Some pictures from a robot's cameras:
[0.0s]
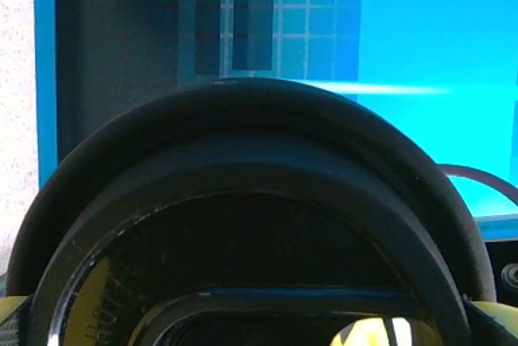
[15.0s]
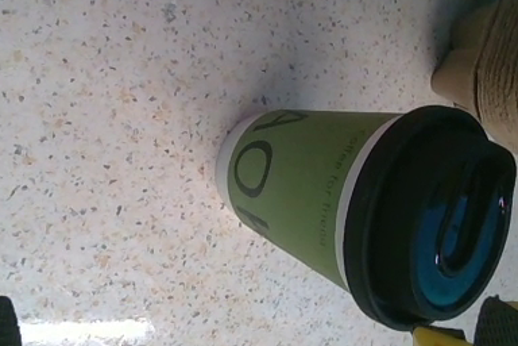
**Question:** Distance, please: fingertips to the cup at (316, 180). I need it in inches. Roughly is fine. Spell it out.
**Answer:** Five inches.

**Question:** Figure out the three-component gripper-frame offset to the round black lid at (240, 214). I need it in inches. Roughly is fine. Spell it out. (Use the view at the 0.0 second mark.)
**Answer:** Left by zero inches, up by one inch, back by zero inches.

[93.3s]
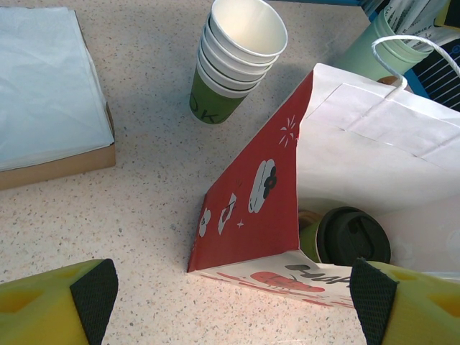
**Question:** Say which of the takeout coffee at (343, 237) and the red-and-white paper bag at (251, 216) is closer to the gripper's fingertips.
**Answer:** The red-and-white paper bag.

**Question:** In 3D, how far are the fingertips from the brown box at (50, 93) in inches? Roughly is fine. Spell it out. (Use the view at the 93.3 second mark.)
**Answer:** Thirteen inches.

